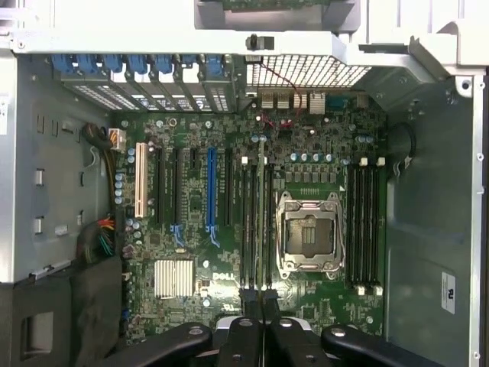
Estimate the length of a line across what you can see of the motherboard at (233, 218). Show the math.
Actual size ≈ 30.5 cm
Opposite edges: (126, 222), (384, 213)
Apparent size = √((384 - 126)² + (222 - 213)²) = 258 px
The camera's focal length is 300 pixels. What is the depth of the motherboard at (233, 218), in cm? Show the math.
Distance from the camera = focal length · actual size / apparent size = 300 · 30.5 / 258 = 35.5 cm
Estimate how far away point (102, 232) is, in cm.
31.7
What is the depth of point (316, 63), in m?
0.259
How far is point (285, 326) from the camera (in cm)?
10.0
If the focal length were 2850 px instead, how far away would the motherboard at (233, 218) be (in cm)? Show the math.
Distance from the camera = focal length · actual size / apparent size = 2850 · 30.5 / 258 = 336.9 cm
